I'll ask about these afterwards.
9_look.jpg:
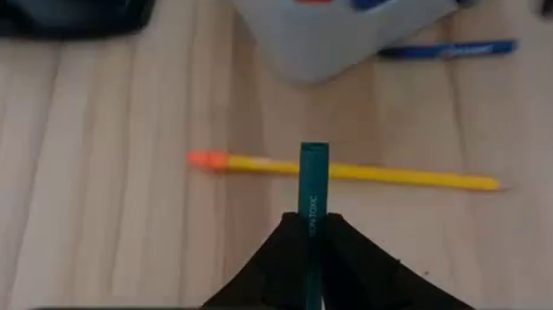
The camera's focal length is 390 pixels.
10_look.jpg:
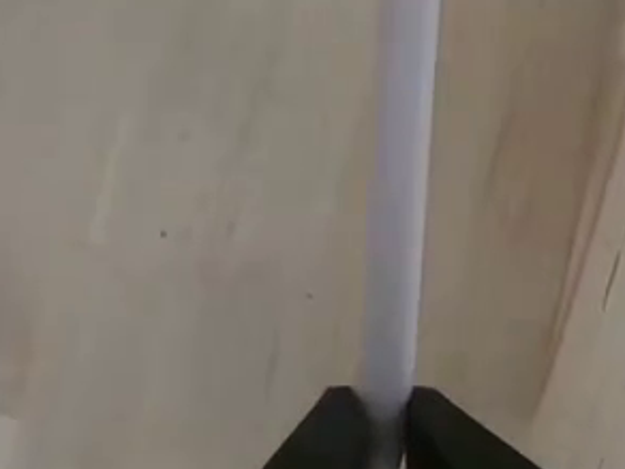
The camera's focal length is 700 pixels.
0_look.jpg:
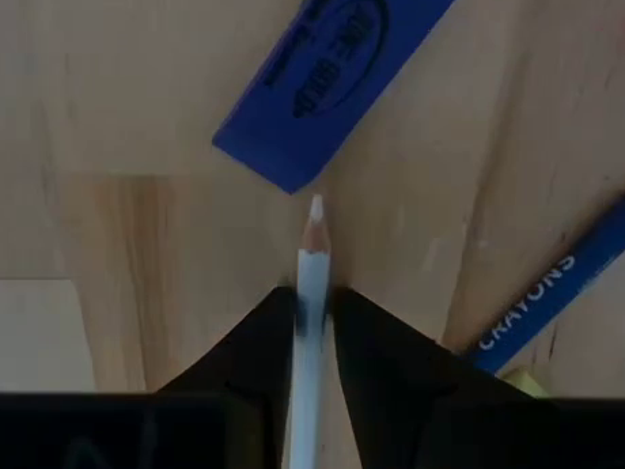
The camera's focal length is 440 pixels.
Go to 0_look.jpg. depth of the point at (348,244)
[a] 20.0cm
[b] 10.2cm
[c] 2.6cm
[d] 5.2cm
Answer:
[b] 10.2cm
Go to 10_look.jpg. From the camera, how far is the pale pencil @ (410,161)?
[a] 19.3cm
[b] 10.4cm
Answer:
[b] 10.4cm
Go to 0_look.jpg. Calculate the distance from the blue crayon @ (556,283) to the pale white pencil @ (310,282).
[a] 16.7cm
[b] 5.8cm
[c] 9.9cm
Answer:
[b] 5.8cm
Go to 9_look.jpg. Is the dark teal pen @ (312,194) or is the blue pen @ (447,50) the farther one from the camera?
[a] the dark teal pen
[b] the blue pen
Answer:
[b] the blue pen
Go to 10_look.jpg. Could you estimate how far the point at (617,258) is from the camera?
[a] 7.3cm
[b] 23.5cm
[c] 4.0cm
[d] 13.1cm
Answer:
[d] 13.1cm
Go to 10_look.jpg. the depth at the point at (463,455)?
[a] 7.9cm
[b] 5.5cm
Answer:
[a] 7.9cm
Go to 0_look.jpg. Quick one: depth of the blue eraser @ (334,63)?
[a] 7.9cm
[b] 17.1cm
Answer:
[a] 7.9cm
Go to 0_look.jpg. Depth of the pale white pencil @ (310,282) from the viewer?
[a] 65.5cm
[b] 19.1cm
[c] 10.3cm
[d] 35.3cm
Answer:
[c] 10.3cm
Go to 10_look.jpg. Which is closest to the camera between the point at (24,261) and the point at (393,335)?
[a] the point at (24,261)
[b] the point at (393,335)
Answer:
[b] the point at (393,335)
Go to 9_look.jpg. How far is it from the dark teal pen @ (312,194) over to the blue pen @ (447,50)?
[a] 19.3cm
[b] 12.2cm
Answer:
[a] 19.3cm
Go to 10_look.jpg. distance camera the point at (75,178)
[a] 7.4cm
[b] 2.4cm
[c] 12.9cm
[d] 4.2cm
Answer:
[c] 12.9cm
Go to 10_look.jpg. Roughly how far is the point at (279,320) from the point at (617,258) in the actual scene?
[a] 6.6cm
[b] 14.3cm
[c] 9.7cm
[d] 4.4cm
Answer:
[a] 6.6cm
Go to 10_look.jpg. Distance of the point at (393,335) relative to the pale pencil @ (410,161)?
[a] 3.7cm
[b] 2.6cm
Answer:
[b] 2.6cm
